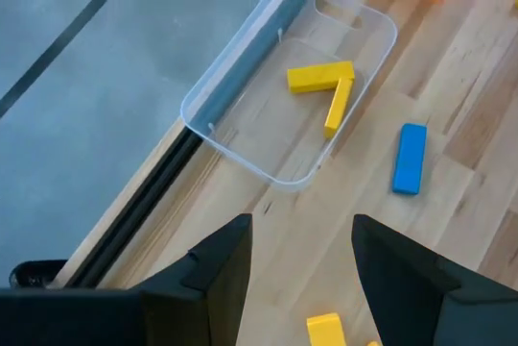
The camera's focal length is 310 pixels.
In terms of horizontal position, does the yellow bar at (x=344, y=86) sit left of the gripper?
No.
moving the gripper 200 millimeters forward: do the fingertips end up short of the yellow block at (x=312, y=78)?
Yes.
In the picture, does the yellow block at (x=312, y=78) sit to the left or to the right of the jaws of the gripper?
Right.
